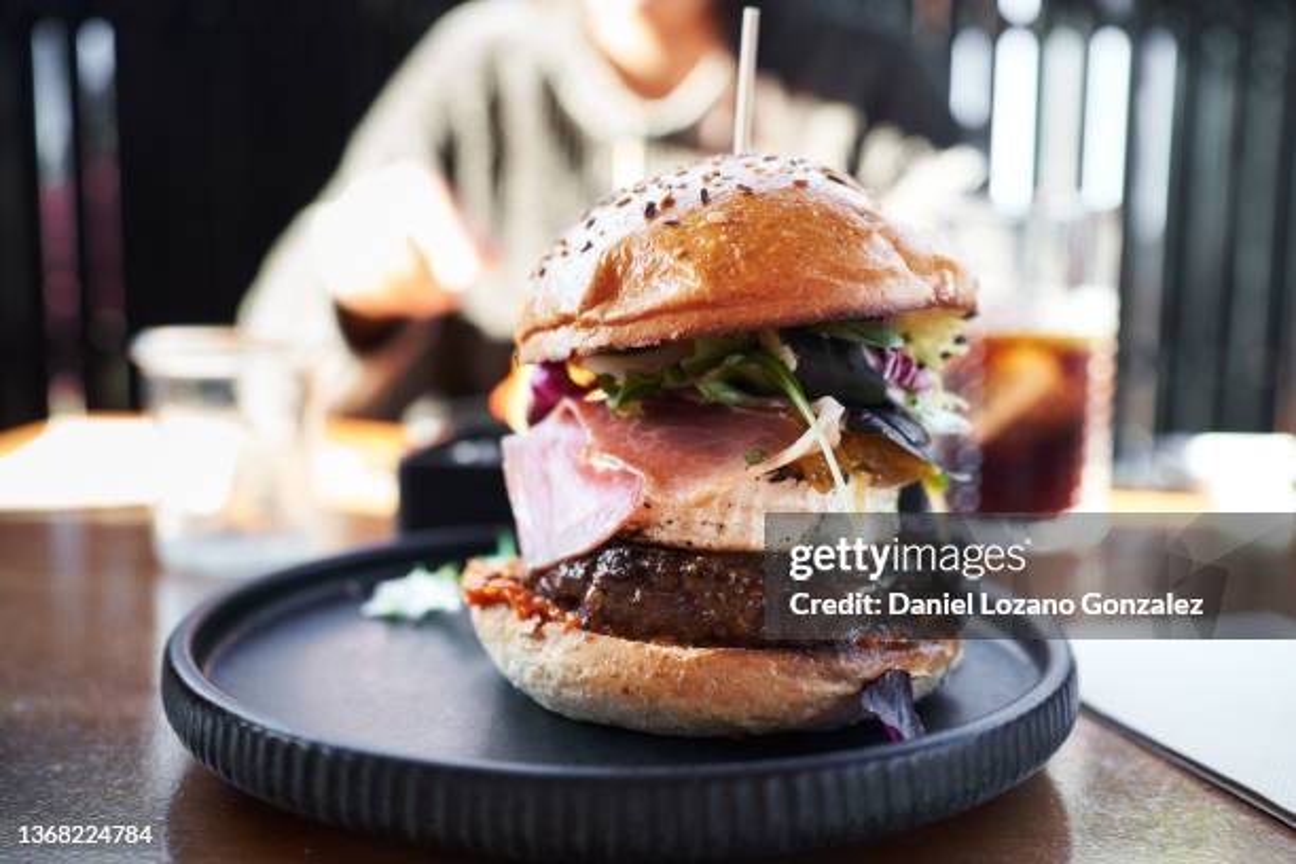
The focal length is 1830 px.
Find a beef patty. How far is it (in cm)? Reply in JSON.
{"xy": [661, 594], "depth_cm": 44.3}
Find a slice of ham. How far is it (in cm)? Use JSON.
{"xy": [625, 469], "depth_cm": 45.5}
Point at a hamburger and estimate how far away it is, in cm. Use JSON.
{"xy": [710, 443], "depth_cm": 45.3}
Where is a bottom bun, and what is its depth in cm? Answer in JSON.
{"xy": [697, 676], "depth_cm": 41.8}
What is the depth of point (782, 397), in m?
0.456
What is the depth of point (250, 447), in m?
0.620
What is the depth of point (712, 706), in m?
0.417
